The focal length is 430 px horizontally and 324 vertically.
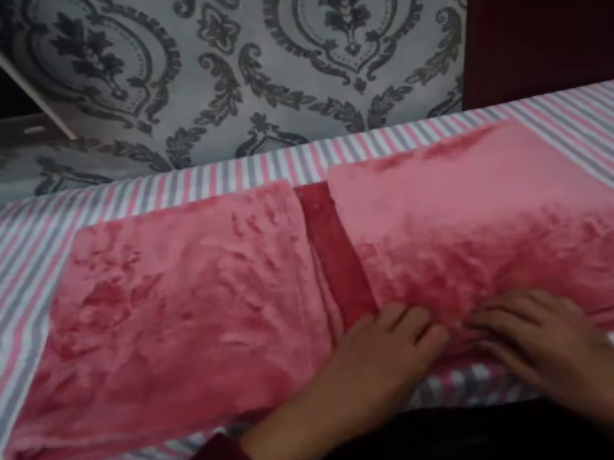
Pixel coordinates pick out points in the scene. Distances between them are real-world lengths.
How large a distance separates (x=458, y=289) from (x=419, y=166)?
0.23m

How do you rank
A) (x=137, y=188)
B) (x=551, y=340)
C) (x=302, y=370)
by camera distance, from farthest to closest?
(x=137, y=188) > (x=302, y=370) > (x=551, y=340)

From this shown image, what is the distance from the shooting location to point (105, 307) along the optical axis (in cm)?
46.8

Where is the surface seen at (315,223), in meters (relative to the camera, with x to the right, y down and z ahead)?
(0.012, -0.010, 0.516)

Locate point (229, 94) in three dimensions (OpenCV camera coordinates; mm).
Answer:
(-115, -271, 674)

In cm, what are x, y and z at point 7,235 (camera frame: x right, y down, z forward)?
(-43.5, 1.2, 68.1)

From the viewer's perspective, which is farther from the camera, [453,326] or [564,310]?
[453,326]

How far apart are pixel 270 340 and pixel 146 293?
161mm

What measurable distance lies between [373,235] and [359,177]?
13.2 cm

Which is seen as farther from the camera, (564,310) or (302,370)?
(302,370)

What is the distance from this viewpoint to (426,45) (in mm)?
638

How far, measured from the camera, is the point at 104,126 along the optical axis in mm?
702

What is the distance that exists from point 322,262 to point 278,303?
0.08 meters

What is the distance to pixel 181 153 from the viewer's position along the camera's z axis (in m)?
0.75

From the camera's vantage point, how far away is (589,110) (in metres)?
0.63

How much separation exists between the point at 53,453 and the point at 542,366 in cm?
38.4

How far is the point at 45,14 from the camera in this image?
22.05 inches

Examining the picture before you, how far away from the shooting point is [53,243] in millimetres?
641

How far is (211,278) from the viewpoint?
0.47 m

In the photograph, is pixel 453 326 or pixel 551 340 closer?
pixel 551 340

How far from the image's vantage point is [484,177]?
0.48 metres

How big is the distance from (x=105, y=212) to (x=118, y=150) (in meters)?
0.15

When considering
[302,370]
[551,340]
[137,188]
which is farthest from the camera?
[137,188]
